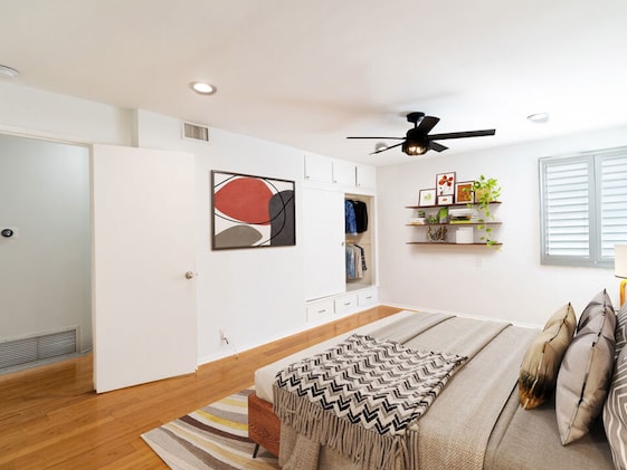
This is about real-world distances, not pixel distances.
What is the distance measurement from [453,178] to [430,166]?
1.33 feet

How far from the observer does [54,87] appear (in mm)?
2602

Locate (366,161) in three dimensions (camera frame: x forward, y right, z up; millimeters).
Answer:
(5112, 839, 1167)

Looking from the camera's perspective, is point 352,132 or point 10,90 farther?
point 352,132

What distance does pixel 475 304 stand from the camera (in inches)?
179

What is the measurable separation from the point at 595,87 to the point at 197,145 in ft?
11.7

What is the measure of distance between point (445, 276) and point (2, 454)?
4.81m

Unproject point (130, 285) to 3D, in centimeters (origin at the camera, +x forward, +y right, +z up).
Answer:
(290, -157, -43)

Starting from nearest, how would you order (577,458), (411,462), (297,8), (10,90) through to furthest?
(577,458), (411,462), (297,8), (10,90)

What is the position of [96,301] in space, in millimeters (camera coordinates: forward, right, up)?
(2755, -1763, -547)

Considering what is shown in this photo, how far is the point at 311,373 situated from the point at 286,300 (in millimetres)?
2530

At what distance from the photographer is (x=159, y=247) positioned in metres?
3.03

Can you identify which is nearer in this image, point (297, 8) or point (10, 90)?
point (297, 8)

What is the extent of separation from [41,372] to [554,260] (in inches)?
226

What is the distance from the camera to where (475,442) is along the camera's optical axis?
45.7 inches

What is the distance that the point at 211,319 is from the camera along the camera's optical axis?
3472 mm

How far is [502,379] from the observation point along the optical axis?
5.19 feet

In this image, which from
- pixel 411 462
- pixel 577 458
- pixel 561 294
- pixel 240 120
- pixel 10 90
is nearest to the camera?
pixel 577 458

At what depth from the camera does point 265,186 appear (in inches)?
154

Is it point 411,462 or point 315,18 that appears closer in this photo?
point 411,462

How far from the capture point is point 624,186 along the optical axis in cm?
341

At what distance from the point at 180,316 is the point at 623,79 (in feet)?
13.7

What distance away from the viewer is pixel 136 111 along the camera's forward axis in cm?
302
